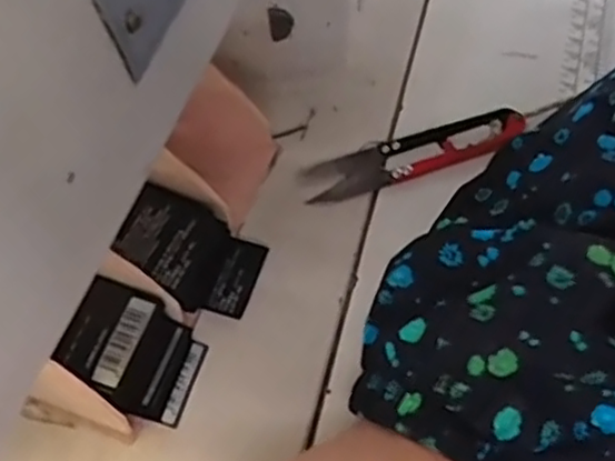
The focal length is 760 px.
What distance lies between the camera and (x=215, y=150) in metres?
0.336

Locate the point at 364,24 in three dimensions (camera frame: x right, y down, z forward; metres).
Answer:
(0.028, -0.100, 0.369)

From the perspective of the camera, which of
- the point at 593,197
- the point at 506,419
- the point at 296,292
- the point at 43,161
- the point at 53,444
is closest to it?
the point at 43,161

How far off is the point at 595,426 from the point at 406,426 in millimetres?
62

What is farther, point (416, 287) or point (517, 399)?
point (416, 287)

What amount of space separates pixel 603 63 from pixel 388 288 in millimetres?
192

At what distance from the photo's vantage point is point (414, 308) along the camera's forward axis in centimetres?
27.2

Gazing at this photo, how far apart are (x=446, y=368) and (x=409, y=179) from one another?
0.120m

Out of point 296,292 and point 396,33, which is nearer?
point 296,292

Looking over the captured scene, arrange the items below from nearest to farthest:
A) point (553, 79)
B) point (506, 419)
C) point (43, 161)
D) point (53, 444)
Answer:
point (43, 161), point (506, 419), point (53, 444), point (553, 79)

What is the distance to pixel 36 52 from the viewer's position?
0.411 ft

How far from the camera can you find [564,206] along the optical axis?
0.267m

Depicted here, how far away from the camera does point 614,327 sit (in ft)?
0.785

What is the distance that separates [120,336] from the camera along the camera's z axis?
279 millimetres

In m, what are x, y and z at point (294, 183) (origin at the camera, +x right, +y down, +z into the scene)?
(-0.006, -0.021, 0.347)

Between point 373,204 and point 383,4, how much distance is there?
10.8cm

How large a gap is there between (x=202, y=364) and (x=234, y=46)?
0.145m

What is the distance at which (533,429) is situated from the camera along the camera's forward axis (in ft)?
0.781

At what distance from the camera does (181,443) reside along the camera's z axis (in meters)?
0.292

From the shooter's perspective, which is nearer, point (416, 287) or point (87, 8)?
point (87, 8)

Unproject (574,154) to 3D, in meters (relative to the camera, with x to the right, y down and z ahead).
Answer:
(0.101, -0.029, 0.280)

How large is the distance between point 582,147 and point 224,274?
0.154 metres

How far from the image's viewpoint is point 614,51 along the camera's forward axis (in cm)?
38.2
